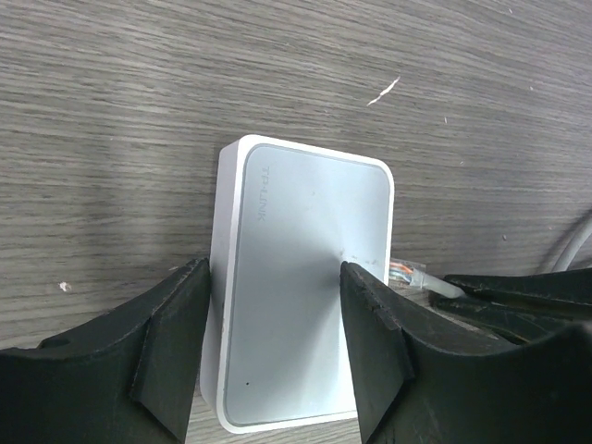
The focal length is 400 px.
how far between the spot at (59,286) and the spot at (395,143)
(A) 155 mm
(B) 83 mm
A
Distance from camera to the spot at (155,168): does it exceed 200 mm?
(A) No
(B) Yes
A
dist the spot at (255,19) to the spot at (151,272)?
(A) 64 mm
(B) 109 mm
B
Compute the depth of the spot at (151,272) in camera coordinates.
(A) 92 mm
(B) 339 mm
(C) 142 mm
(D) 219 mm
C
How far is the spot at (590,299) from me, looking through this camera?
(A) 278 mm
(B) 80 mm
(C) 149 mm
C
Check: the spot at (395,143) nearer than 250 mm to camera?
(A) No
(B) Yes
B
